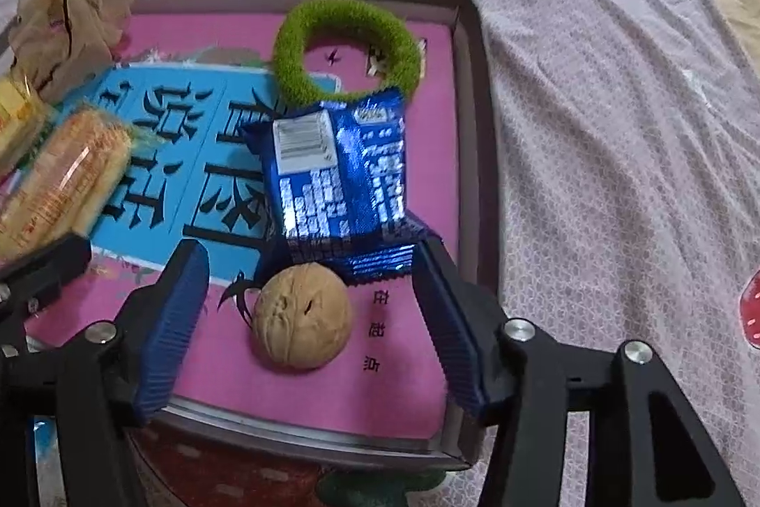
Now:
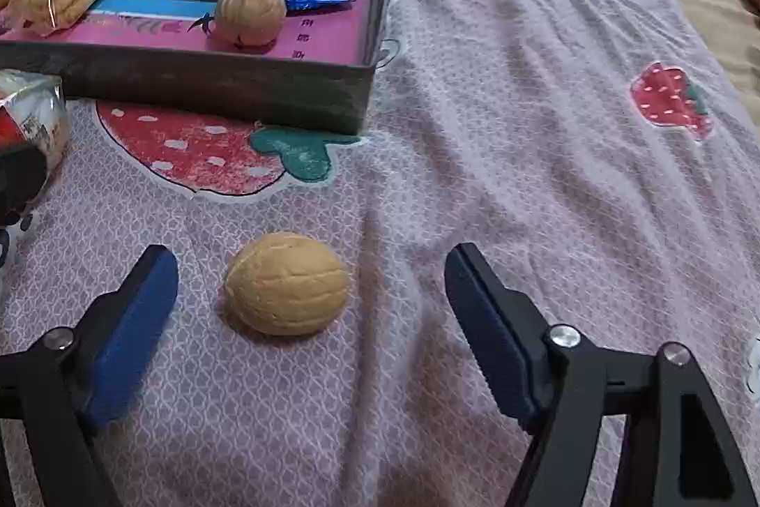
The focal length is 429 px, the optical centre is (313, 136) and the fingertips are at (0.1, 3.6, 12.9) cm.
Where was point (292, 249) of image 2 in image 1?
out of view
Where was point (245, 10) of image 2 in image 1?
[298, 346]
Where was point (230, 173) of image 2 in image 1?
out of view
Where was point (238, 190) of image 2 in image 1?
out of view
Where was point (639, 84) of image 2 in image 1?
[750, 290]
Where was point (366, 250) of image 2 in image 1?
out of view
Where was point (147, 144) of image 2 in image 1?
[196, 488]
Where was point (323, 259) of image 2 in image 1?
out of view
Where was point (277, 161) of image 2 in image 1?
out of view
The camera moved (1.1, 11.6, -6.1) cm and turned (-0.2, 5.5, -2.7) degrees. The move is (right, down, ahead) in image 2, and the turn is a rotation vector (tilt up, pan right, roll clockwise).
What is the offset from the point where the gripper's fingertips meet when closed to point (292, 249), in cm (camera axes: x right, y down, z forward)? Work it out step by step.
In image 1: out of view, so can't triangulate
Depth ≈ 11.2 cm
Right of the camera = (x − centre x) × depth ÷ focal length = (292 − 313) × 11.2 ÷ 429 = -0.5 cm
Down from the camera = (y − centre y) × depth ÷ focal length = (249 − 136) × 11.2 ÷ 429 = 3.0 cm
From the fingertips = (right, down, depth) − fingertips = (-0.5, 3.0, 11.2) − (0.1, 3.6, 12.9) = (-0.6, -0.6, -1.7) cm
Between the fingers? maybe
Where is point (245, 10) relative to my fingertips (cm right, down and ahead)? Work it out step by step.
In image 1: (298, 346)
Lens distortion: significant, but it mostly cancels in the depth
With the camera's turn undone = (298, 346) rotated by (0.2, -5.5, 2.7) degrees = (247, 344)
Disparity in y = 344 − 10 = 334 px
Pixels from centre = 344 − 136 = 208 px
Depth = (focal length × move down − pixels from centre × move ahead) ÷ disparity = (429 × 11.6 − 208 × (-6.1)) ÷ 334 = (4976.4 − (-1268.8)) ÷ 334 = 6245.2 ÷ 334 = 18.7 cm
Right of the camera ≈ -3.1 cm
Down from the camera ≈ -5.7 cm
From the fingertips = (right, down, depth) − fingertips = (-3.1, -5.7, 18.7) − (0.1, 3.6, 12.9) = (-3.2, -9.3, 5.8) cm
Between the fingers? no
